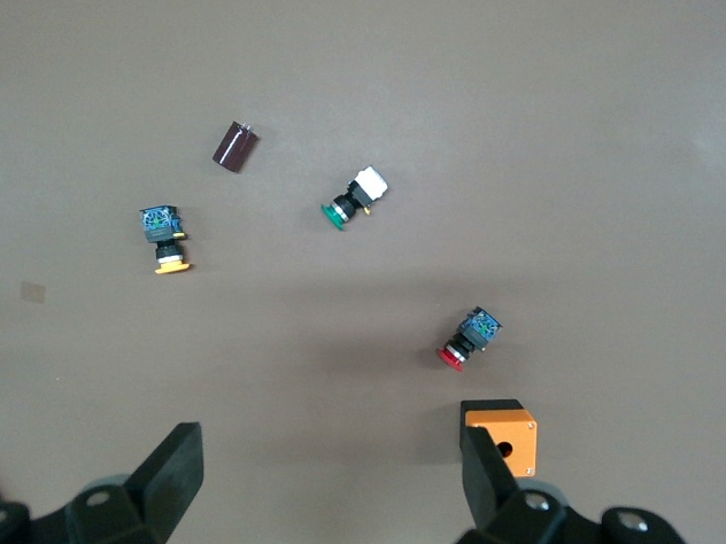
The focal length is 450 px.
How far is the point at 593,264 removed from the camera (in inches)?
21.78

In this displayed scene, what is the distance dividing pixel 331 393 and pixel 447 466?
187mm

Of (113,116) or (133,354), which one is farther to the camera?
(133,354)

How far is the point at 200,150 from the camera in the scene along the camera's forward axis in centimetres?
53.4

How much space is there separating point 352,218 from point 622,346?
385 millimetres

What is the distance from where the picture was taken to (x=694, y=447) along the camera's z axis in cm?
58.8

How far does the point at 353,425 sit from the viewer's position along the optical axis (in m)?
0.585

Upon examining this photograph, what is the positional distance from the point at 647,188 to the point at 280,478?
60.0 centimetres

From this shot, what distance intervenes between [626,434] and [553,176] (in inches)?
14.14

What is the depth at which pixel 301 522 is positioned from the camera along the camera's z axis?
0.606m

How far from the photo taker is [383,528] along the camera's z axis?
60.7cm

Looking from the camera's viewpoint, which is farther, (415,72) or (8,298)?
(8,298)

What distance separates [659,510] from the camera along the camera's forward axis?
60.2 centimetres

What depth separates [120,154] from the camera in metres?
0.535

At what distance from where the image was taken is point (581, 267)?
55.4cm

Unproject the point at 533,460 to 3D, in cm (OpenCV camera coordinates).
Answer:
(20.6, 22.8, 53.0)

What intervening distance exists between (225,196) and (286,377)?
240mm

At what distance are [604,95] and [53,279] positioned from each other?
0.713 metres

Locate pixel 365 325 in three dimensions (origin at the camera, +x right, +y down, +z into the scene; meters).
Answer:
(0.004, 0.068, 0.565)

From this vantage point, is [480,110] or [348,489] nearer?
[480,110]

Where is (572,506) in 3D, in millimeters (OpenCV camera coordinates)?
(288, 323, 602)
